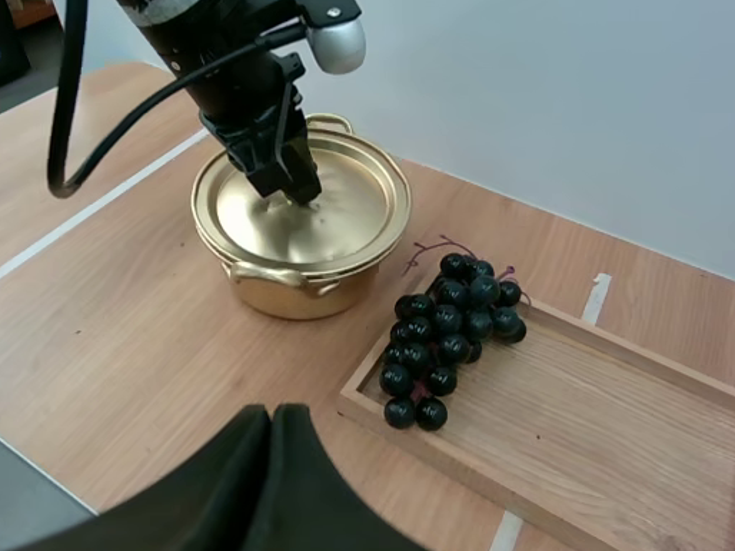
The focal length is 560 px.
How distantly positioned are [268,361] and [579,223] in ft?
1.108

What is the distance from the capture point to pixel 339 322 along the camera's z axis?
1.467 ft

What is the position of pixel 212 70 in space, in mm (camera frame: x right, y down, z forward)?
(-83, -109, 291)

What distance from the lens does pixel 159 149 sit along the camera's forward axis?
0.593 meters

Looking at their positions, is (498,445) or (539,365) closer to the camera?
(498,445)

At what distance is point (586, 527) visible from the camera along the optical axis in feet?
1.071

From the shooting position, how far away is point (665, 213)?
510 millimetres

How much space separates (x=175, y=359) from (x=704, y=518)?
0.368 m

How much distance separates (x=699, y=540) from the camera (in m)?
0.340

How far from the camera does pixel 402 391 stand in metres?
0.353

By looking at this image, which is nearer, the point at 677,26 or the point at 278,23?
the point at 278,23

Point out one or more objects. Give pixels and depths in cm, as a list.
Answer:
- wooden tray (619, 431): 38.8 cm

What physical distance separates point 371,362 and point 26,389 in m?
0.247

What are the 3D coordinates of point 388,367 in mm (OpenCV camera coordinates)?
(13, 60, 362)

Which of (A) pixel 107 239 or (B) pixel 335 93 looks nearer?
(A) pixel 107 239

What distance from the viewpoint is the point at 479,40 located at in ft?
1.618

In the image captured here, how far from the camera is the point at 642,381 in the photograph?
1.372 feet

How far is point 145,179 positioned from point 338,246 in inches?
10.47
